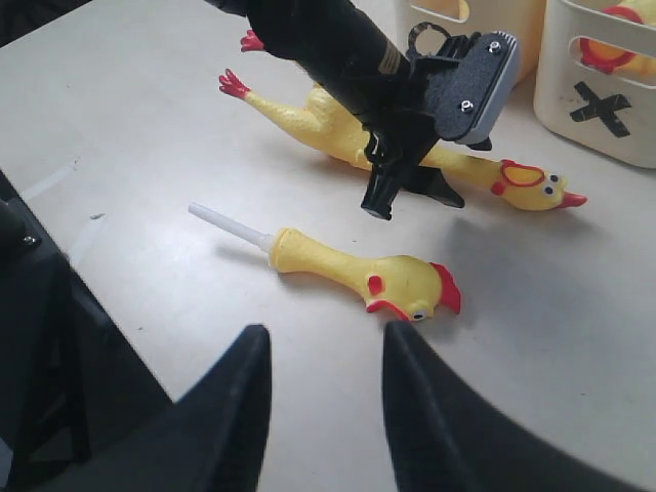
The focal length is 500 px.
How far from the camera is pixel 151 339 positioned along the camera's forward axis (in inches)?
17.37

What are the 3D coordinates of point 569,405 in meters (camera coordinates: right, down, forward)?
(0.170, 0.127, 0.357)

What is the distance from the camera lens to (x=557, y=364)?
375mm

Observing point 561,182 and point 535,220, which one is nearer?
point 561,182

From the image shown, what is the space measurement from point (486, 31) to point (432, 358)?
0.485 meters

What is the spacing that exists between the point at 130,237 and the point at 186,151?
4.98 inches

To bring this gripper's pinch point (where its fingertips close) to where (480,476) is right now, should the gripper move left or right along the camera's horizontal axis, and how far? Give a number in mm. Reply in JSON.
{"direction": "right", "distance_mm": 19}

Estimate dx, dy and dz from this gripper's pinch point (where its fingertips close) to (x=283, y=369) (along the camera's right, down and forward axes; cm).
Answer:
(-3.4, 8.5, 28.5)

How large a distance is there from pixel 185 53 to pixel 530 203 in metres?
0.519

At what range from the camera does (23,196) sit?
1.915 ft

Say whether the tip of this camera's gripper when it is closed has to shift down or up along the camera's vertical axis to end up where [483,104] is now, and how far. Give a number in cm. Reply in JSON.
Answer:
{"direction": "up", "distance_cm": 10.6}

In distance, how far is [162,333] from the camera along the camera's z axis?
17.44 inches

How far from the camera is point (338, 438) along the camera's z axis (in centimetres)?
36.7

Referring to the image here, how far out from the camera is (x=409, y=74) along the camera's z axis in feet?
1.126

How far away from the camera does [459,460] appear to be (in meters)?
0.065

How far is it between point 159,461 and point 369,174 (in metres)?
0.469

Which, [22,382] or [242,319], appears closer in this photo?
[242,319]

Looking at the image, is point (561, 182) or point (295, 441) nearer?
point (295, 441)

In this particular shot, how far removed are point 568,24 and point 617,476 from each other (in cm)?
34.2

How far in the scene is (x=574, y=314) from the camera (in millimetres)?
397

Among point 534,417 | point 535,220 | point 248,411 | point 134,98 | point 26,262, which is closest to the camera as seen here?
point 248,411

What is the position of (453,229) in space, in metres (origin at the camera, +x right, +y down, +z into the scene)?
(0.117, 0.004, 0.464)

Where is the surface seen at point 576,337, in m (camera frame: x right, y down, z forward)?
(0.189, 0.086, 0.385)

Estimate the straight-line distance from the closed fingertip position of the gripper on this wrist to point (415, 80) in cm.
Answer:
26.6

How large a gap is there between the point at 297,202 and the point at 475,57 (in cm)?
24.2

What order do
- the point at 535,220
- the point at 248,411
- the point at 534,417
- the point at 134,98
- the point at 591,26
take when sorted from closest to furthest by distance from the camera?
the point at 248,411 → the point at 534,417 → the point at 591,26 → the point at 535,220 → the point at 134,98

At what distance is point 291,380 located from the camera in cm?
39.9
